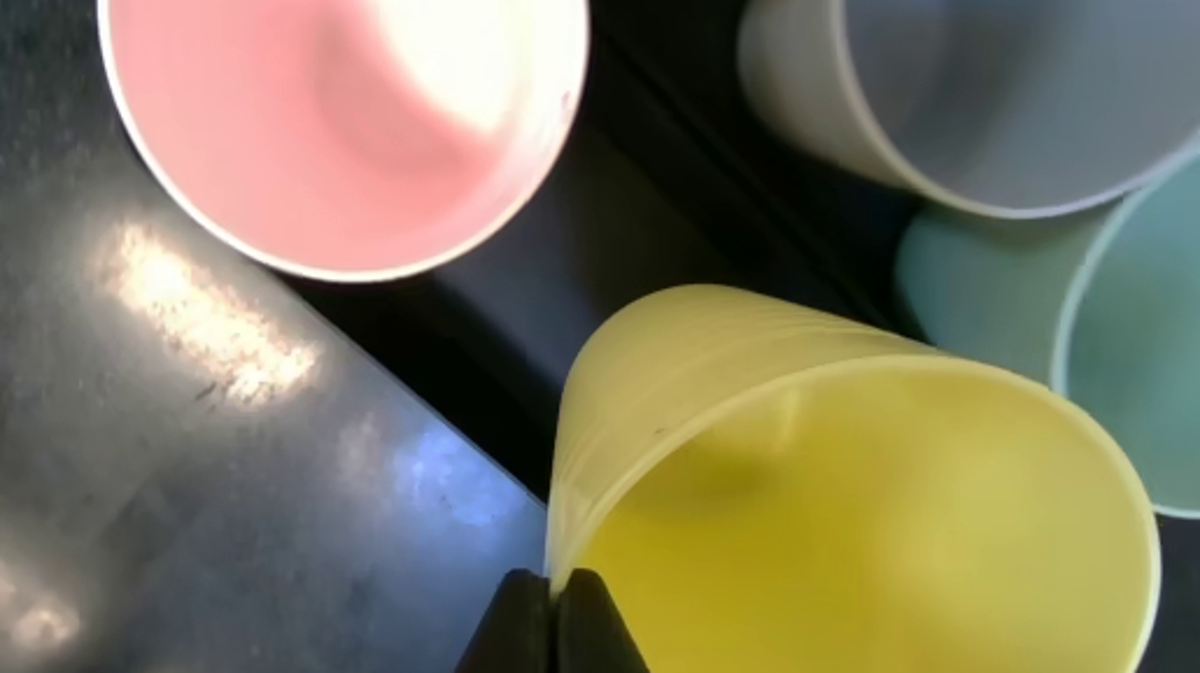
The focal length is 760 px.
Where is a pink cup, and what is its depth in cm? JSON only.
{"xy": [348, 96], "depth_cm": 19.4}
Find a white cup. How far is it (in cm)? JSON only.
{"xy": [1005, 87], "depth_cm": 17.6}
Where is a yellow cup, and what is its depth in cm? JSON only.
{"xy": [856, 515], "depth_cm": 15.0}
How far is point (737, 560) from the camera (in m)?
0.165
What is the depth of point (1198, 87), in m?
0.138
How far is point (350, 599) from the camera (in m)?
0.247
